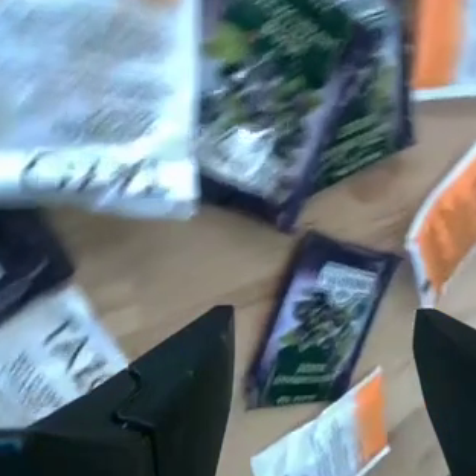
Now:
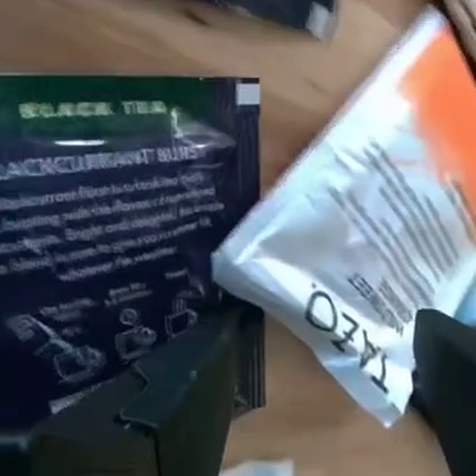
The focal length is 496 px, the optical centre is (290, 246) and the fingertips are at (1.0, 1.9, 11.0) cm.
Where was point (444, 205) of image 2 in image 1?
out of view
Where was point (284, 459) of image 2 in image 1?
[70, 287]
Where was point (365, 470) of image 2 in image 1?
[177, 267]
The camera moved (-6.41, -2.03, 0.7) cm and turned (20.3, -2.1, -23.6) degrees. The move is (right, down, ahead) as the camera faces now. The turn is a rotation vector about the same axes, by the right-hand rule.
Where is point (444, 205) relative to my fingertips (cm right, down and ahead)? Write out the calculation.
Same point in image 1: out of view, so can't triangulate
Depth by eye ≈ 12.5 cm
Right of the camera = (x - centre x) · depth / focal length = (444 - 290) · 12.5 / 496 = 3.9 cm
Down from the camera = (y - centre y) · depth / focal length = (205 - 246) · 12.5 / 496 = -1.0 cm
From the fingertips = (right, down, depth) - fingertips = (3.9, -1.0, 12.5) - (1.0, 1.9, 11.0) = (2.9, -2.9, 1.5) cm
If I closed now, would that point be between the fingertips? no
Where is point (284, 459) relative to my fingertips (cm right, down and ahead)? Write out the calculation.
Same point in image 1: (70, 287)
Lens distortion: small
Corrected for the turn = (70, 287) rotated by (-20.3, 2.1, 23.6) degrees = (44, 372)
Shift in x = 44 - 284 = -240 px
Pixels from centre = 44 - 290 = -246 px
Depth = (focal length · move right - pixels from centre · move ahead) / shift = (496 · (-6.41) - (-246) · 0.7) / (-240) = (-3179.36 - (-172.2)) / (-240) = -3007.16 / (-240) = 12.5 cm
Right of the camera = (x - centre x) · depth / focal length = (284 - 290) · 12.5 / 496 = -0.2 cm
Down from the camera = (y - centre y) · depth / focal length = (459 - 246) · 12.5 / 496 = 5.4 cm
From the fingertips = (right, down, depth) - fingertips = (-0.2, 5.4, 12.5) - (1.0, 1.9, 11.0) = (-1.2, 3.5, 1.5) cm
If I closed now, would that point be between the fingertips? no
